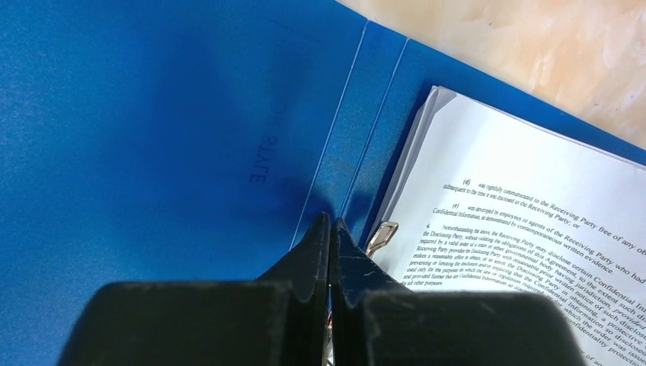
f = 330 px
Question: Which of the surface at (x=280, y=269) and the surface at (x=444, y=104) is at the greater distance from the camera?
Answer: the surface at (x=444, y=104)

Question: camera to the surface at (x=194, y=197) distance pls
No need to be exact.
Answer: 5 inches

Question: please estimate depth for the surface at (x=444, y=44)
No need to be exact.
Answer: 6 inches

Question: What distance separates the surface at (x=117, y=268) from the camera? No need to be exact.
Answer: 5 inches

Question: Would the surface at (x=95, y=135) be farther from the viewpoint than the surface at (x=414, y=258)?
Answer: no

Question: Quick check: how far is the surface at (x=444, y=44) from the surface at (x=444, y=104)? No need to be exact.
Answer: 1 inch

